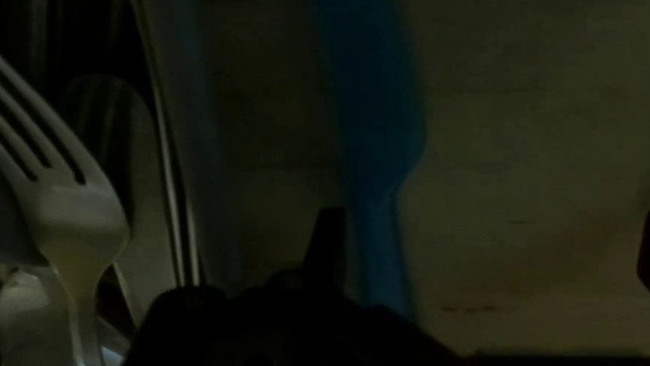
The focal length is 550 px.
closer one? the surface at 499,229 / the surface at 311,0
Answer in a sentence.
Answer: It's the surface at 311,0.
closer one? the surface at 552,280 / the surface at 484,69
Answer in a sentence.
Answer: It's the surface at 484,69.
closer one? the surface at 134,88 / the surface at 591,314
Answer in a sentence.
Answer: It's the surface at 134,88.
